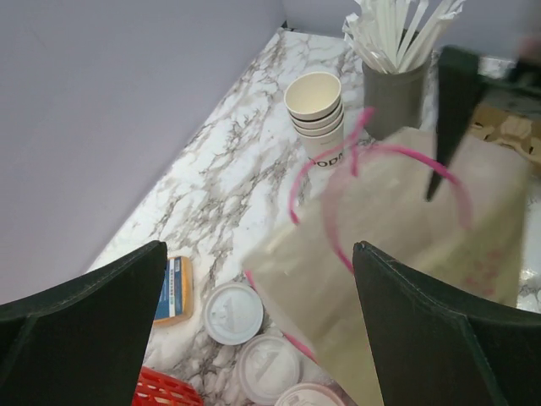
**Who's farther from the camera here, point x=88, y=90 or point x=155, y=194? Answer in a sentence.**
Point x=155, y=194 is the farther one.

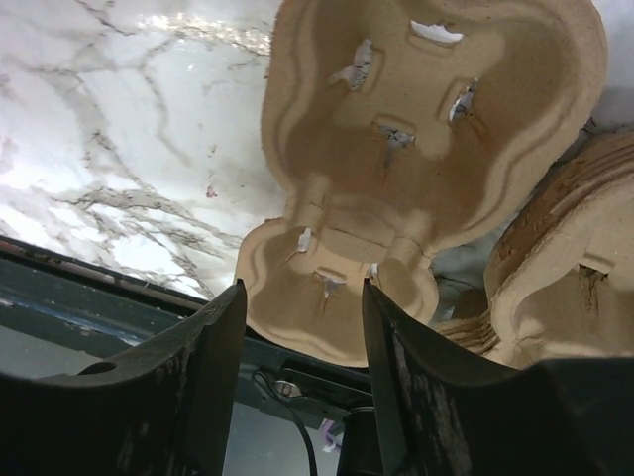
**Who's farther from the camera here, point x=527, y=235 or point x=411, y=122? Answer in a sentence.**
Point x=411, y=122 is the farther one.

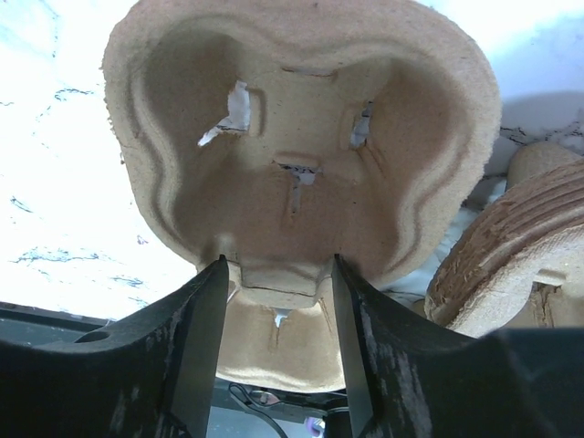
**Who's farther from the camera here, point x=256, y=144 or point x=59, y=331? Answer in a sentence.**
Point x=59, y=331 is the farther one.

